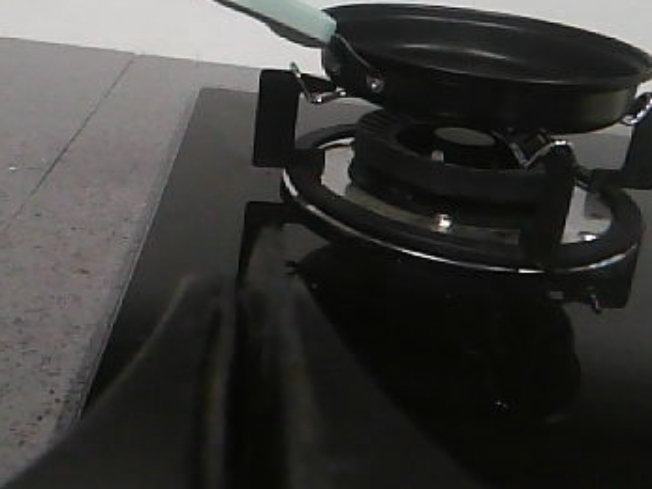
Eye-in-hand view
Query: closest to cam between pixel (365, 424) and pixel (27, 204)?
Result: pixel (365, 424)
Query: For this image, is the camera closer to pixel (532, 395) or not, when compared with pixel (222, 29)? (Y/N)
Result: Y
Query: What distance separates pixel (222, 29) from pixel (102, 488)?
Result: 67.3 cm
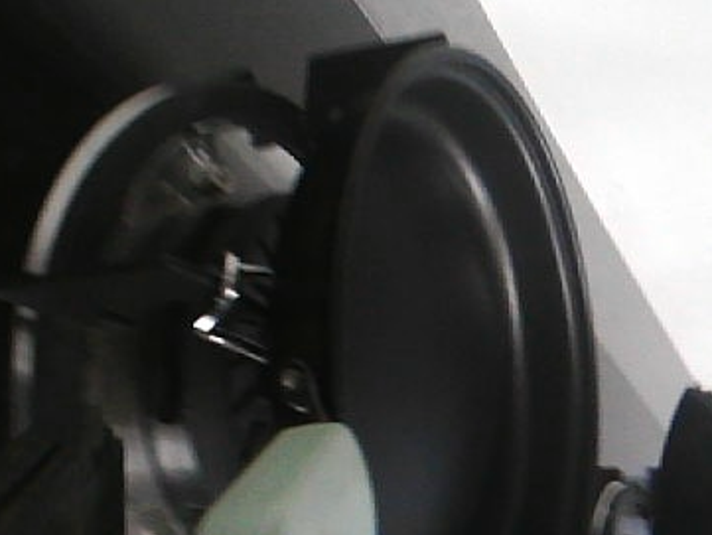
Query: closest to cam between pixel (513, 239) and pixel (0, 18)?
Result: pixel (0, 18)
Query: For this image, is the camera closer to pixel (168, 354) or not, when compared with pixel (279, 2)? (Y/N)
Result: Y
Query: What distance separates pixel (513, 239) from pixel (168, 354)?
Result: 12.7 cm
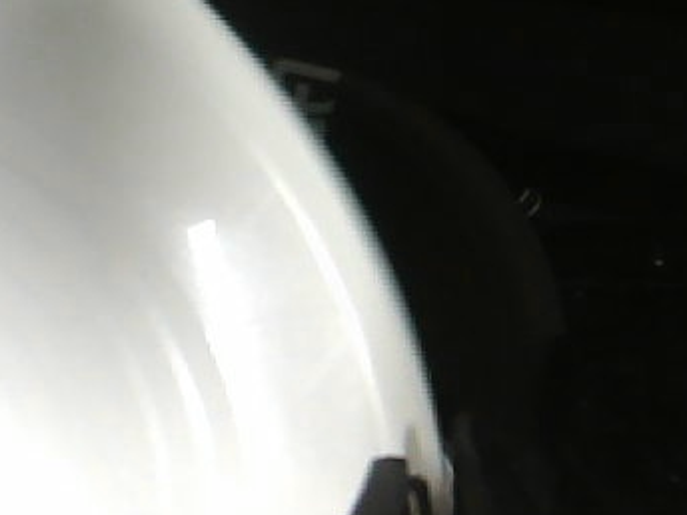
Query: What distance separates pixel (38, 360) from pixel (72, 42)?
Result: 5.0 cm
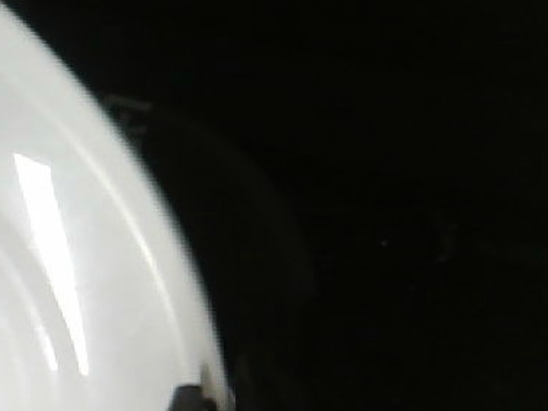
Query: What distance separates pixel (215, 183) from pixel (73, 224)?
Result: 5.9 cm
